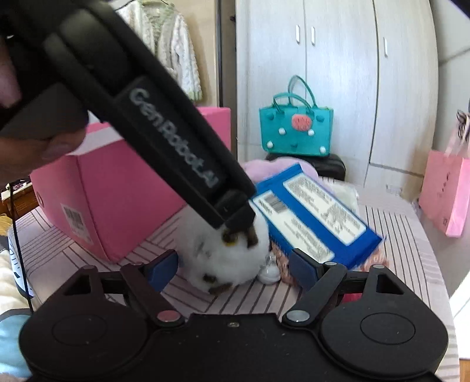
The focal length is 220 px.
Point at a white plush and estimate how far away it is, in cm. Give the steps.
Location: (203, 251)
Edge pixels: (177, 250), (269, 245)
Size in pixels = sqrt((269 - 177)^2 + (250 - 245)^2) = 92 px
Real size: about 5.8 cm
Depth = focal length * real size / size in pixels = 220 * 5.8 / 92 = 13.9 cm
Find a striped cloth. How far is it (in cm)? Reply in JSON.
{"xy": [53, 256], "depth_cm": 17.7}
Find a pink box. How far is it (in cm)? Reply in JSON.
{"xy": [100, 194], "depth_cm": 14.4}
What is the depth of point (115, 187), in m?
0.155
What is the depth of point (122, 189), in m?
0.163
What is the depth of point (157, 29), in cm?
79.0
